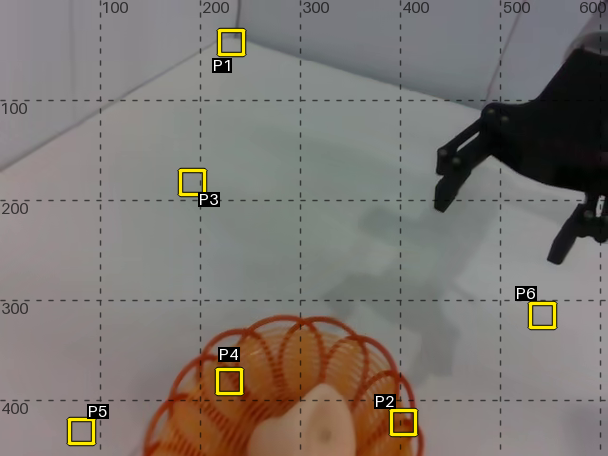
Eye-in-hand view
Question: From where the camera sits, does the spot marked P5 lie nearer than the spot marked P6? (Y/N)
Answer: Y.

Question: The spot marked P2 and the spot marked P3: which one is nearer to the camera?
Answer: spot marked P2

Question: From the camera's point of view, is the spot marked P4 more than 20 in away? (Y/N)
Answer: N.

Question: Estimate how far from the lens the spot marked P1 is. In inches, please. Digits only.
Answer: 34

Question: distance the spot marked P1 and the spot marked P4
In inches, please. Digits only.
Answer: 26

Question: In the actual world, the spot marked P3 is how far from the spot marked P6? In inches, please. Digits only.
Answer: 13

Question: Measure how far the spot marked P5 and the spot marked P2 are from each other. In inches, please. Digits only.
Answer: 7

